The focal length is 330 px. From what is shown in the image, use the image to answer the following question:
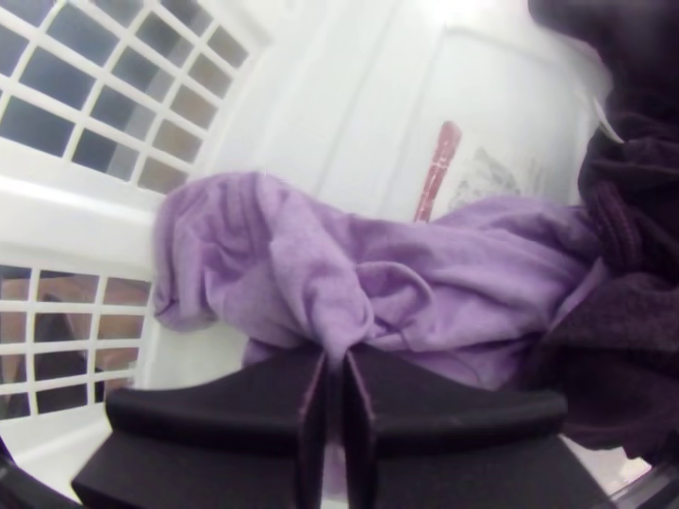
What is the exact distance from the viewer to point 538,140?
0.164m

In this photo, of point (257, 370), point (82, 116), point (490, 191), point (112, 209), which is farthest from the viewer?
point (490, 191)

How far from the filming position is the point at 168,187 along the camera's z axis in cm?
16.0

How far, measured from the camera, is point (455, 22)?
0.174 meters

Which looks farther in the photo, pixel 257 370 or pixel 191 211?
pixel 191 211

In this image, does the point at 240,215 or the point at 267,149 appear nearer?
the point at 240,215

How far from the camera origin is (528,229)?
0.417 feet

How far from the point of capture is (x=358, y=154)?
0.570 ft

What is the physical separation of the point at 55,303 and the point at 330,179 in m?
0.157

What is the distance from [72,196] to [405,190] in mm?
165

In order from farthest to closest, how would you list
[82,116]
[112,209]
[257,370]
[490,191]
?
[490,191] → [112,209] → [82,116] → [257,370]

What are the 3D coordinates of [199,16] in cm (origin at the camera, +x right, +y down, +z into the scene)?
(-7.3, -12.7, 12.7)

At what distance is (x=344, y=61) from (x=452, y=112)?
0.073 metres

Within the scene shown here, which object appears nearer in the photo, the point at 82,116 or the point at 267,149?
the point at 82,116

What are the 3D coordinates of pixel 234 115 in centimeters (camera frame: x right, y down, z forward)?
(-6.3, -8.5, 17.8)

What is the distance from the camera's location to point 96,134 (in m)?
0.108

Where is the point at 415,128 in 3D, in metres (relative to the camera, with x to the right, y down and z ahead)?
(0.043, -0.072, 0.172)

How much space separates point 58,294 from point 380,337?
0.145m

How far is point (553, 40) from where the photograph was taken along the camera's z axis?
0.165 metres

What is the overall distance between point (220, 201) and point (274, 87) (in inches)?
3.59

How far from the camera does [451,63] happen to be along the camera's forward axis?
0.566 ft

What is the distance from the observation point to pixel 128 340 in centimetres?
15.6

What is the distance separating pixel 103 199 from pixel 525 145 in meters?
0.230
